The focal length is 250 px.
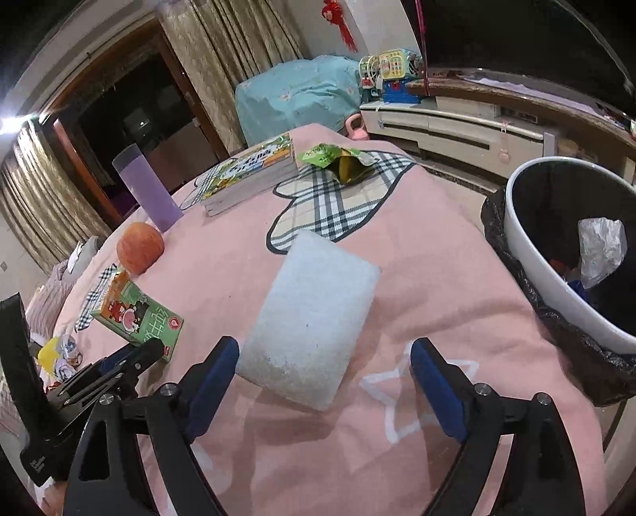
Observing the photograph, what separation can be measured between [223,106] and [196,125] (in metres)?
1.478

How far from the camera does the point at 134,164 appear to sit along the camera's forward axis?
0.321 m

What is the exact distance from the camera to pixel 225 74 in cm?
153.8

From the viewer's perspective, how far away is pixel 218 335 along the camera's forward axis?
0.593 ft

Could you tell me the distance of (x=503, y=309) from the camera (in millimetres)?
107

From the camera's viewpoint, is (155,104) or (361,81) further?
(155,104)

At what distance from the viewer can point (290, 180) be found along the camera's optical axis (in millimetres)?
325

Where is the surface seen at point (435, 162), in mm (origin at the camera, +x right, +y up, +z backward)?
(601, 596, -1122)

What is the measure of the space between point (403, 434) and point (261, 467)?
0.260 ft

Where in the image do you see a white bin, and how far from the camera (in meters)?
(528,254), 0.103 meters

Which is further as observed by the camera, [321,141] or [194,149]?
[194,149]

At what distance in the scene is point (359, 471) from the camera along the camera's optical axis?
0.087 m

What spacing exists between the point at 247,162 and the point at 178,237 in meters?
0.177

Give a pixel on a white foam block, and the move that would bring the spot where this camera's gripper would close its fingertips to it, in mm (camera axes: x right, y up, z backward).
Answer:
[318, 317], offset (-3, 15, 15)

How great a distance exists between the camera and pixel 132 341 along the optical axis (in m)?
0.159

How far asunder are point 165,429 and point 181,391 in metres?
0.019

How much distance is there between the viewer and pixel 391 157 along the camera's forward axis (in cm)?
26.2

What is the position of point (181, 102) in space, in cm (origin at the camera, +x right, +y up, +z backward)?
(-199.6, 240.2, -238.5)

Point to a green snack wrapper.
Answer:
(334,157)

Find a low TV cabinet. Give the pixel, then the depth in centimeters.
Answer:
(456, 123), 80.5 centimeters

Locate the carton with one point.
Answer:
(139, 317)

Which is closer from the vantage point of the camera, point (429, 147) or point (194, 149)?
point (429, 147)
